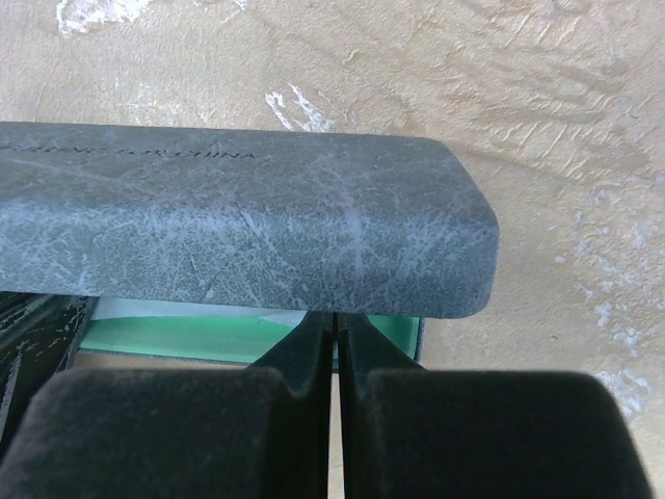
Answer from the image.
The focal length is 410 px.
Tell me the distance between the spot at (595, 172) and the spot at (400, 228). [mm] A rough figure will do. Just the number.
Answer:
112
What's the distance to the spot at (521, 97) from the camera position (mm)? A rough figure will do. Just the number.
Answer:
133
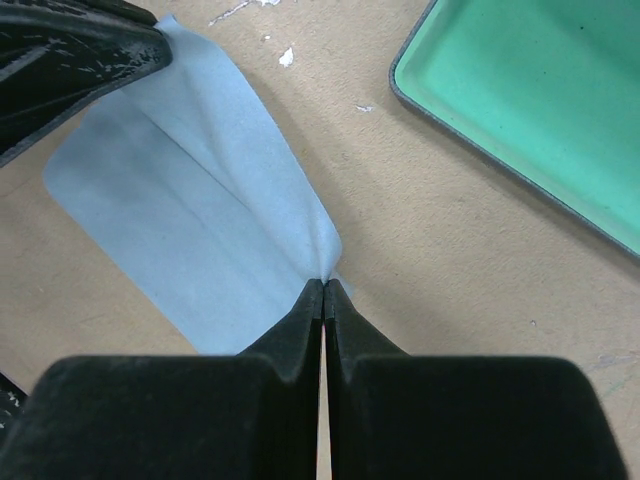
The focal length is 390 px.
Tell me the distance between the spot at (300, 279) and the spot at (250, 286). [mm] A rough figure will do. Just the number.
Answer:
24
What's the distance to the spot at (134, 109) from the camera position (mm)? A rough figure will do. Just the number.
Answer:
168
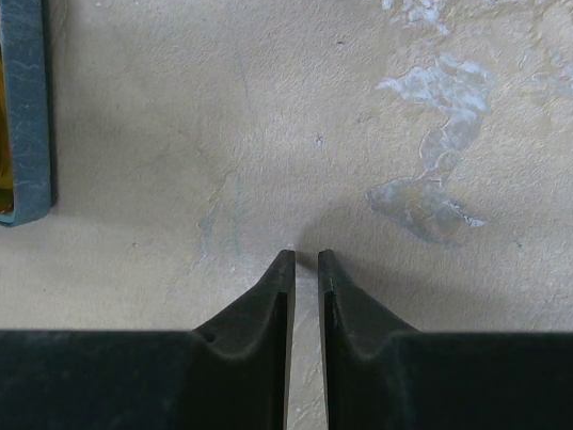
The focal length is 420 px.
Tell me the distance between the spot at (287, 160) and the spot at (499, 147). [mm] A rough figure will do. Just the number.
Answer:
69
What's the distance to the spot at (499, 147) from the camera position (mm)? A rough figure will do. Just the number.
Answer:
123
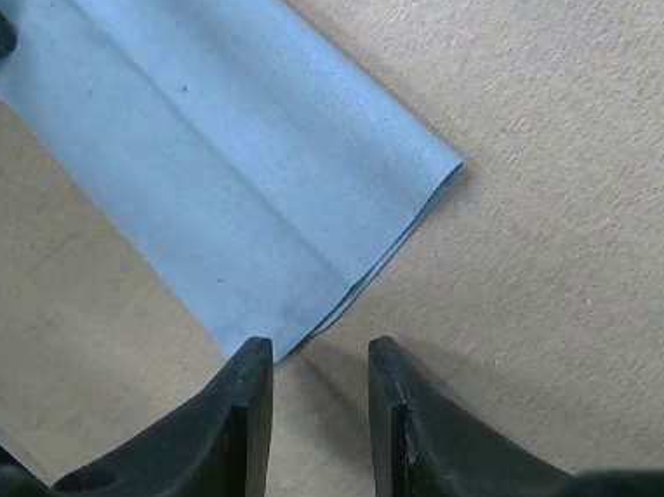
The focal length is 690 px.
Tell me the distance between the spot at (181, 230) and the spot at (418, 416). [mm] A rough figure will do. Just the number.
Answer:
90
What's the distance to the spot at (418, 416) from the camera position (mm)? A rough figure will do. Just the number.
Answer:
97
